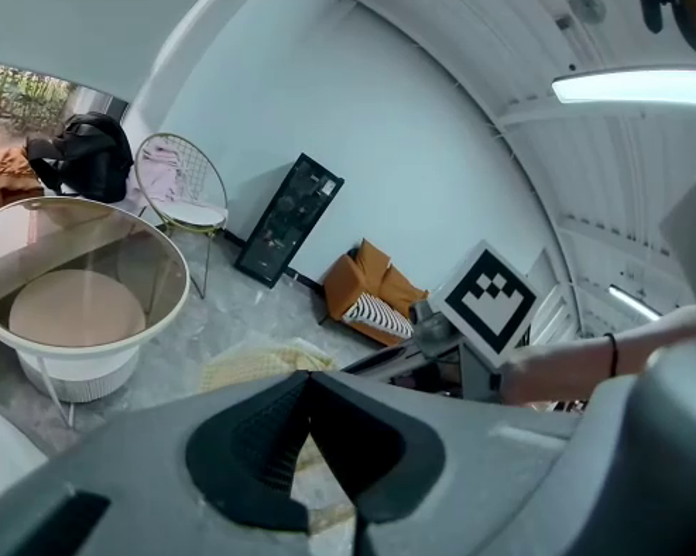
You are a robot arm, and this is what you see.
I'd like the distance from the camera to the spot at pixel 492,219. 2.453 m
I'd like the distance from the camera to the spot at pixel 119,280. 0.520 m
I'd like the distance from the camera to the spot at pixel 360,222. 2.102 m
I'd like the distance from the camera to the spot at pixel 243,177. 1.677 m
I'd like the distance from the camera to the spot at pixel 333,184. 1.522 m
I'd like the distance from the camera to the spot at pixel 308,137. 1.669 m
